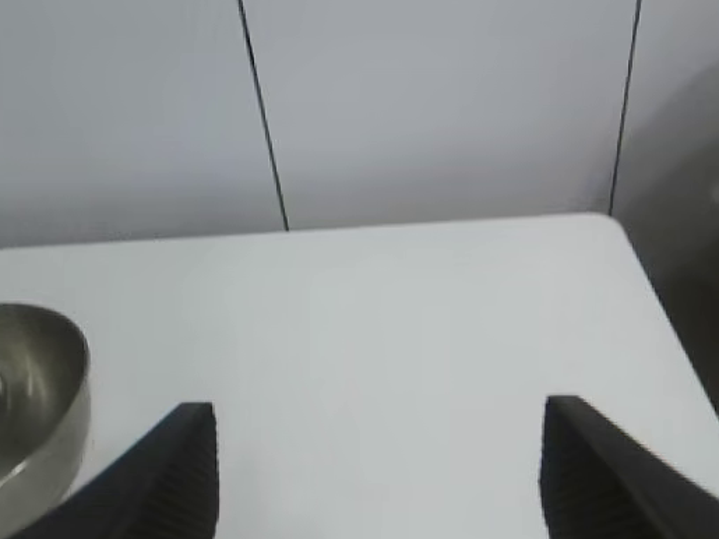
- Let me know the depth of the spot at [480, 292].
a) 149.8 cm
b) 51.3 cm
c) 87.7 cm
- b
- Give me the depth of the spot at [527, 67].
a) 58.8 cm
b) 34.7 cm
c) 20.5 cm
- a
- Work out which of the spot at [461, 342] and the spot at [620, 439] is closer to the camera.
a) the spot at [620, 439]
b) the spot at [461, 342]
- a
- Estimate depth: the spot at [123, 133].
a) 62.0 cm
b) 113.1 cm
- a
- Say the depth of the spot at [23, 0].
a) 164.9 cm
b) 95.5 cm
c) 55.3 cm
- c
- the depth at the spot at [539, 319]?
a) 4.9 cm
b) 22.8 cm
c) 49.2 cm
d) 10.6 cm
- c
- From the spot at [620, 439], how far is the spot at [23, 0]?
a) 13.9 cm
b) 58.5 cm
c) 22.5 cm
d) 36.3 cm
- b
